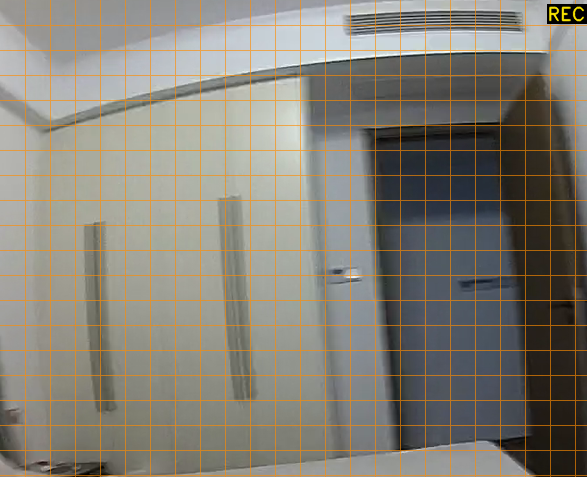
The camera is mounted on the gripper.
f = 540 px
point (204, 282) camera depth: 2.9 m
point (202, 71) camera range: 3.1 m
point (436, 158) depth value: 4.4 m
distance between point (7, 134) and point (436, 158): 3.2 m
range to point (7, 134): 2.9 m
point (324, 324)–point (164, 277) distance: 0.9 m
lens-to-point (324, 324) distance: 2.9 m
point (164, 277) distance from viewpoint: 3.0 m
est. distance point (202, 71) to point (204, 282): 1.2 m
